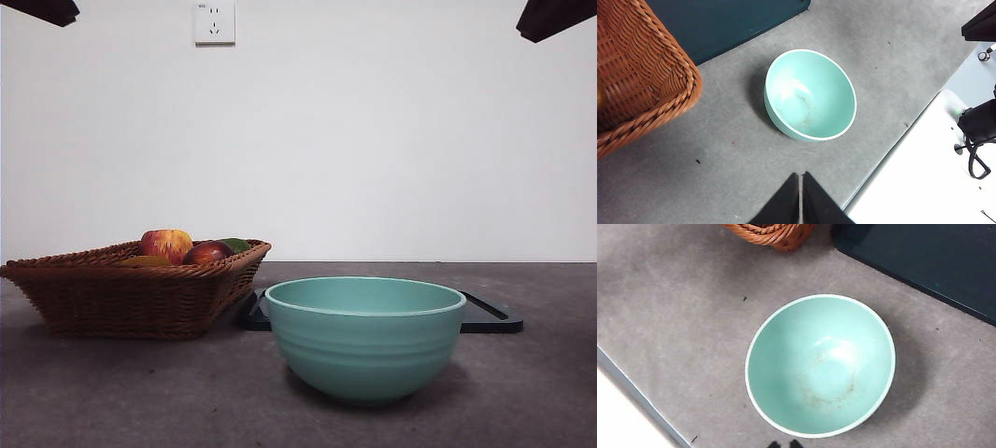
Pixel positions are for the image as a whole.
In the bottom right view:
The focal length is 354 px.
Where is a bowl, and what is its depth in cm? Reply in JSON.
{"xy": [820, 365], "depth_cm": 33.1}
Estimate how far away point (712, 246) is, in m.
0.43
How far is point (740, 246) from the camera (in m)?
0.41
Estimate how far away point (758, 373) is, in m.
0.30
